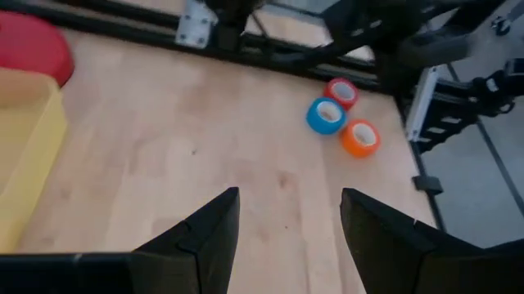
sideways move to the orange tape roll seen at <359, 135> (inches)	5.8 right
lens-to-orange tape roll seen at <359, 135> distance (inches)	17.6
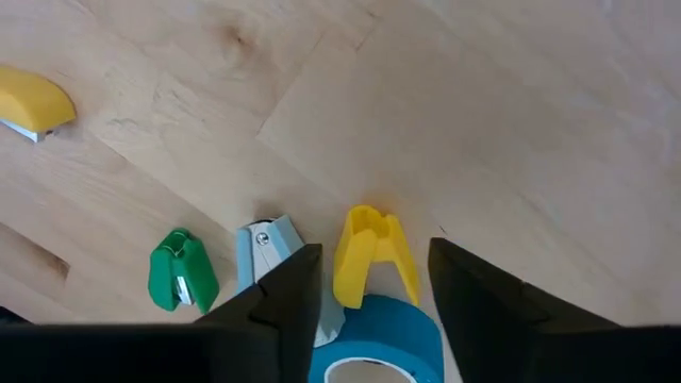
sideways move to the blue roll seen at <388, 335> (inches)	0.3 right
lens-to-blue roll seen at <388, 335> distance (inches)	5.5
